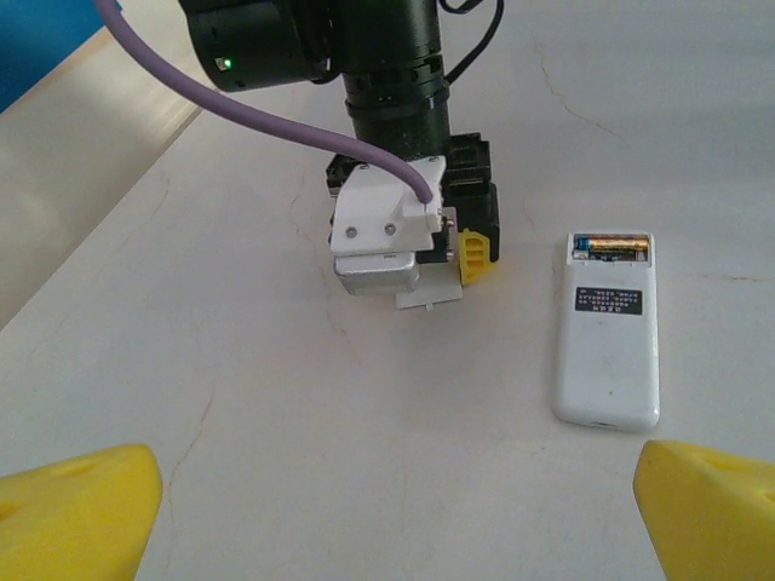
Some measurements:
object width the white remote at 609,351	0.053 meters
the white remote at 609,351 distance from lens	0.271 meters
